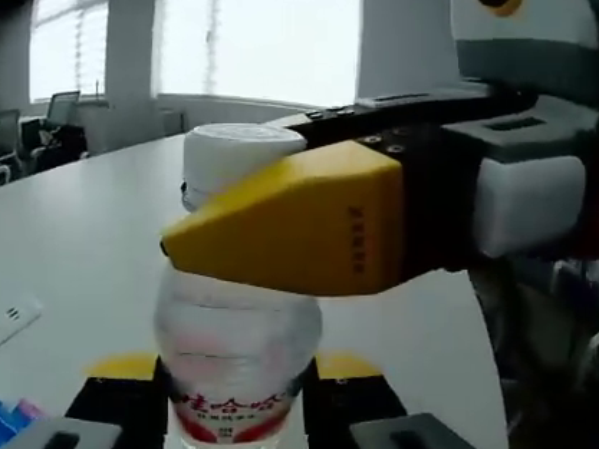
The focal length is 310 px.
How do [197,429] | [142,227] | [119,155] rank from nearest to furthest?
[197,429] < [142,227] < [119,155]

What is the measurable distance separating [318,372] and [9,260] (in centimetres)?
54.9

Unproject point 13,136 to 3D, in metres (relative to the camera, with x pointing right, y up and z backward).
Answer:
(-2.500, 0.767, -1.736)

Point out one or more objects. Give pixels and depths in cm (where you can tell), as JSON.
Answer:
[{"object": "white table", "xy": [75, 261], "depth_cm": 39.1}, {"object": "clear plastic bottle", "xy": [239, 327]}]

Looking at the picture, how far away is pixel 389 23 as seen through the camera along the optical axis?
1.682 m

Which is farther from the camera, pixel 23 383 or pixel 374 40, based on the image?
pixel 374 40

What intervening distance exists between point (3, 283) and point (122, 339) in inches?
9.66

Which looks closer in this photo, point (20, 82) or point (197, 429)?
point (197, 429)

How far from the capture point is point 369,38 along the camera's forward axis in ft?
5.821

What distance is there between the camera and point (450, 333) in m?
0.387

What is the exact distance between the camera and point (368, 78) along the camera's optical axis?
1895mm

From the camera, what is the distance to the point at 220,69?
2.282m

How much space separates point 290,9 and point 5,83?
16.699 ft

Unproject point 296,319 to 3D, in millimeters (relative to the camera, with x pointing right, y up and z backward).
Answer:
(0, -27, -84)

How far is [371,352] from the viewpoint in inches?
13.68

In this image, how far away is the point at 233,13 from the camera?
2.046 meters

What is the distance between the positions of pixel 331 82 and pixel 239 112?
0.802 m

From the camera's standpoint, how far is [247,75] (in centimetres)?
223.6
